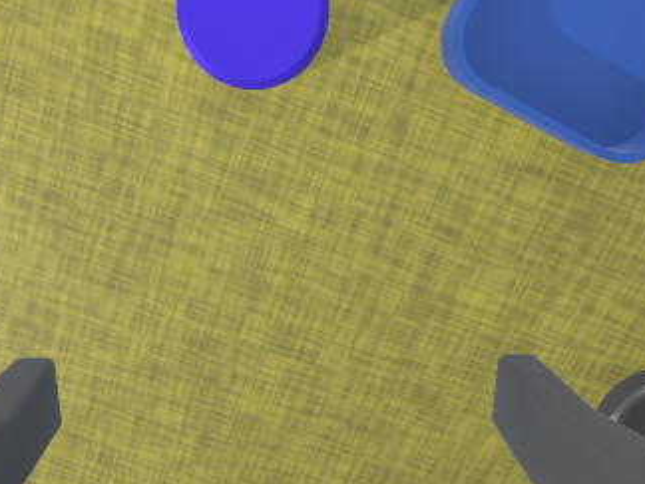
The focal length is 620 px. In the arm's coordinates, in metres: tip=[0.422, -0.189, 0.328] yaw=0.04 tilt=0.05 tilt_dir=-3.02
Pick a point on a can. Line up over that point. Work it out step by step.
Can: pixel (253, 6)
Going straight down, the gripper lands at: (297, 174)
Offset right in the picture ≈ -0.017 m
Offset up in the picture ≈ 0.090 m
Picture right, in the arm's axes = (cos(yaw), sin(yaw)) = (cos(0.04), sin(0.04)) = (0.999, 0.040)
Picture up, in the arm's axes = (-sin(yaw), cos(yaw)) = (-0.040, 0.999)
Move = offset right × picture right + offset up × picture up = -0.017 × (0.999, 0.040) + 0.090 × (-0.040, 0.999) = (-0.021, 0.089) m
Target = tip + move = (0.422, -0.189) + (-0.021, 0.089) = (0.401, -0.100) m
Length of the move = √((-0.021)² + 0.089²) = 0.091 m
Lined up to begin with (within 0.02 m)? 0.091 ≥ 0.02, so no
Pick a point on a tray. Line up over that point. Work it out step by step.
Tray: pixel (634, 0)
Going straight down, the gripper lands at: (297, 174)
Offset right in the picture ≈ 0.199 m
Offset up in the picture ≈ 0.104 m
Picture right, in the arm's axes = (cos(yaw), sin(yaw)) = (cos(0.04), sin(0.04)) = (0.999, 0.040)
Picture up, in the arm's axes = (-sin(yaw), cos(yaw)) = (-0.040, 0.999)
Move = offset right × picture right + offset up × picture up = 0.199 × (0.999, 0.040) + 0.104 × (-0.040, 0.999) = (0.195, 0.112) m
Target = tip + move = (0.422, -0.189) + (0.195, 0.112) = (0.617, -0.077) m
Length of the move = √(0.195² + 0.112²) = 0.225 m
Lined up to begin with (within 0.02 m)? 0.225 ≥ 0.02, so no
